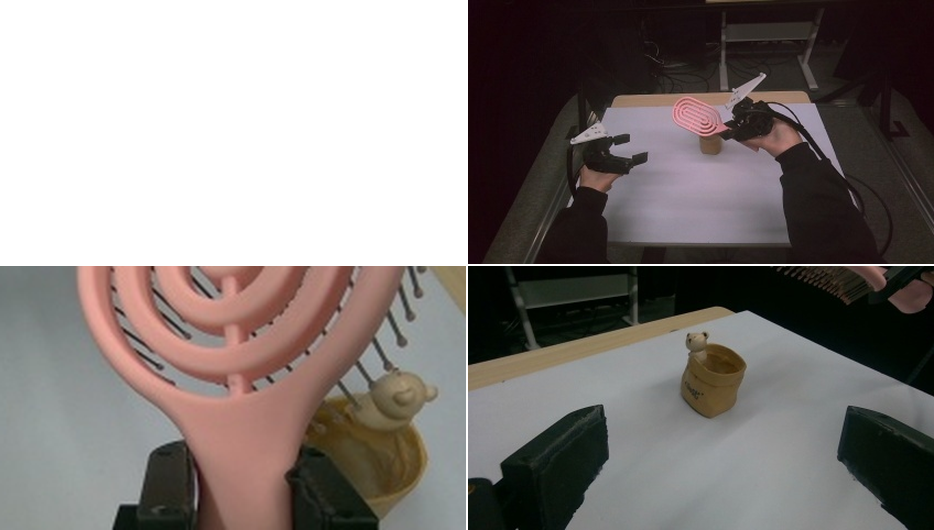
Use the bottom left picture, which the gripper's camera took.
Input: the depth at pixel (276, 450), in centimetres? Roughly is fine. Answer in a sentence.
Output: The range from the camera to pixel (276, 450) is 8 cm.
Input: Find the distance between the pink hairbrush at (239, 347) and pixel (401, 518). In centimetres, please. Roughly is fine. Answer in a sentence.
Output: The distance of the pink hairbrush at (239, 347) from pixel (401, 518) is about 29 cm.
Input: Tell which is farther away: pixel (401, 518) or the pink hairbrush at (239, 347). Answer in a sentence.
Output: When pixel (401, 518) and the pink hairbrush at (239, 347) are compared by camera distance, the farther is pixel (401, 518).
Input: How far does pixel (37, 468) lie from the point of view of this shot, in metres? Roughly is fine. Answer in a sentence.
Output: The range from the camera to pixel (37, 468) is 0.30 m.
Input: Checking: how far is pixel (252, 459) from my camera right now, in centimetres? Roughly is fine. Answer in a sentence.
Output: The camera is separated from pixel (252, 459) by 8 cm.
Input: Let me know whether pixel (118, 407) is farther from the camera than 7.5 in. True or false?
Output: true
